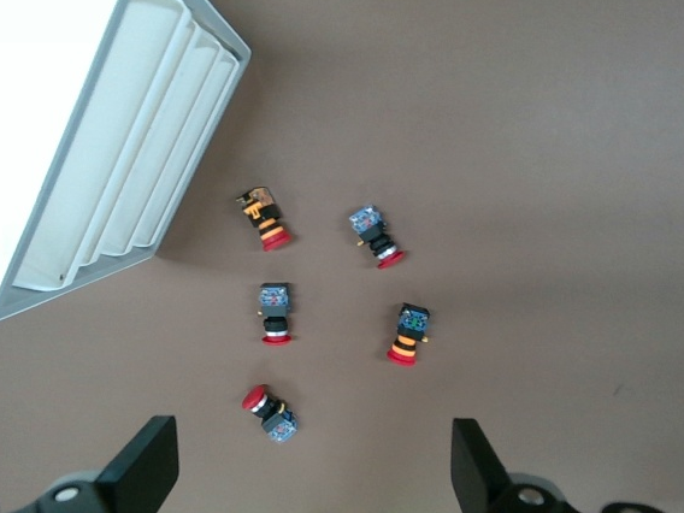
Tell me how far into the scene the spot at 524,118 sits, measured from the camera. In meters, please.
0.567

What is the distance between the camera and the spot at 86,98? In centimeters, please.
30.7

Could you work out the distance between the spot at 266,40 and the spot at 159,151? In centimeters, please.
19.4

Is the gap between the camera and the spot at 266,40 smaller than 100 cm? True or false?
True

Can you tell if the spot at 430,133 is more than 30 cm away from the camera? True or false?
True

